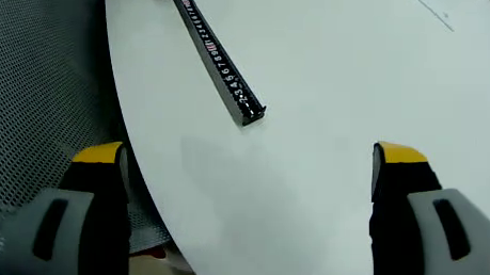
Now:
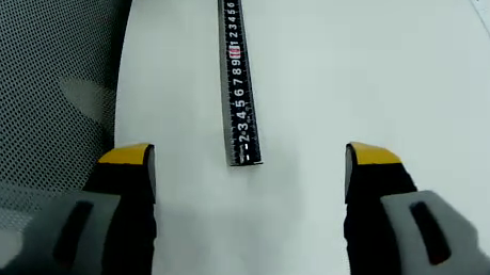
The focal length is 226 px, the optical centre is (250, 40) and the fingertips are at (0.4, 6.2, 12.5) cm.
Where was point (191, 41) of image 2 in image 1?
[172, 51]
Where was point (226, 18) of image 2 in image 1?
[196, 26]
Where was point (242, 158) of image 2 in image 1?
[248, 113]
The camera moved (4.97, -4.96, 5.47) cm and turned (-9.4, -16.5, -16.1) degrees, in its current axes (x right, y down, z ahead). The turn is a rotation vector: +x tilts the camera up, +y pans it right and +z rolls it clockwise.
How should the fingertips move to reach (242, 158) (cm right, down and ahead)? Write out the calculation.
In image 1: (248, 113)
Lens distortion: too large to triangulate
Depth: about 15.8 cm
Right of the camera: about -0.6 cm
Down from the camera: about 9.1 cm
Offset = (right, down, depth) - fingertips = (-0.6, 9.1, 15.8) - (0.4, 6.2, 12.5) = (-1.0, 2.9, 3.3) cm
Between the fingers? no
